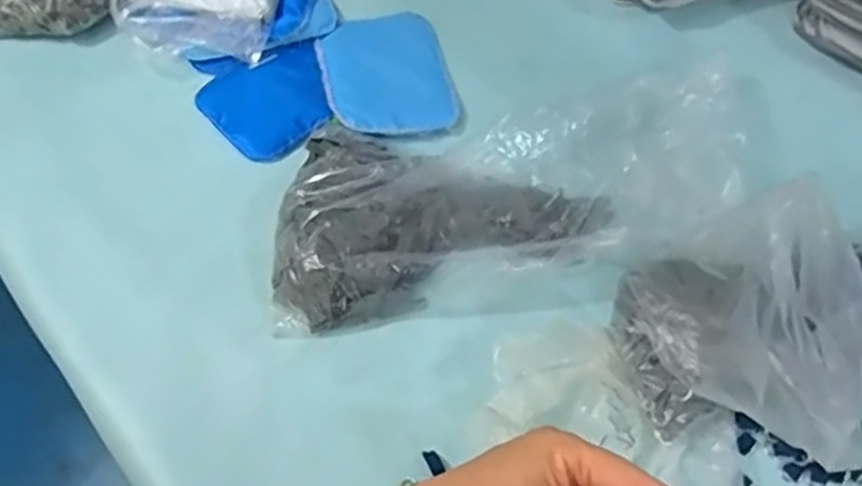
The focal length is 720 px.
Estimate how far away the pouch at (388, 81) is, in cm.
87.0
